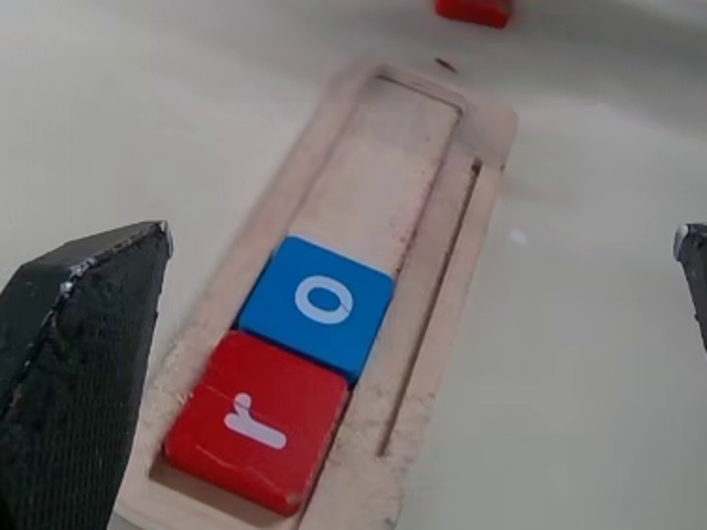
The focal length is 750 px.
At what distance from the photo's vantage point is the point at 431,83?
9.85 inches

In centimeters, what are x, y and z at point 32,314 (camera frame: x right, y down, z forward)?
(-3.0, 0.5, 6.9)

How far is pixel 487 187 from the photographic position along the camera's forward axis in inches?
8.80

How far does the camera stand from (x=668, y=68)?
0.981 feet

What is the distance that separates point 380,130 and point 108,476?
0.17 metres

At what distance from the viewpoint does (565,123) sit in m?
0.26

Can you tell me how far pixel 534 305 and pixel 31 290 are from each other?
0.16 meters

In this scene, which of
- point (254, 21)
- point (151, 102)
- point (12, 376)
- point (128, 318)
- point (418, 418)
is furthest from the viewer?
point (254, 21)

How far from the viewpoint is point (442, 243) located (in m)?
0.21

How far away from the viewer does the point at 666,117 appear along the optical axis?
27.7 cm

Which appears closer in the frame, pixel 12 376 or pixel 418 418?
pixel 12 376

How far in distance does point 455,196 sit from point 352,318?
0.06 meters

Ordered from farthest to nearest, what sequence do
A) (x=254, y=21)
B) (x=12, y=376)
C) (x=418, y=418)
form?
(x=254, y=21) > (x=418, y=418) > (x=12, y=376)

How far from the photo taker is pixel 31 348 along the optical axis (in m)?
0.07

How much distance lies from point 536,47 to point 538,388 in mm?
152

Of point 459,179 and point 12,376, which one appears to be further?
point 459,179

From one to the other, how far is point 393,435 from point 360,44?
146mm

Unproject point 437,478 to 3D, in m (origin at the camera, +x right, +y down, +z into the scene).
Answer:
(0.019, 0.047, 0.170)

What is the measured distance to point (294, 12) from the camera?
261 millimetres

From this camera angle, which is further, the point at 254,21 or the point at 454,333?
the point at 254,21

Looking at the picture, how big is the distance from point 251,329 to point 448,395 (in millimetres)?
51

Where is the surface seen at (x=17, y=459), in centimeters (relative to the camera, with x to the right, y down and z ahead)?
(-2.8, 1.6, 6.3)

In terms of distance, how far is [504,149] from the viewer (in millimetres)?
237
